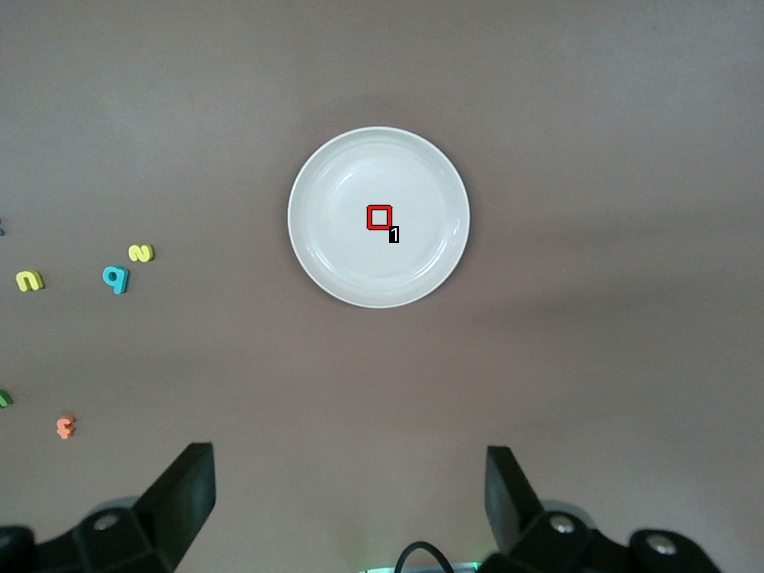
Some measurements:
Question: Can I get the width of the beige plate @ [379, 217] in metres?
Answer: 0.202

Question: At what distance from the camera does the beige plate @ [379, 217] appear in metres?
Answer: 0.524

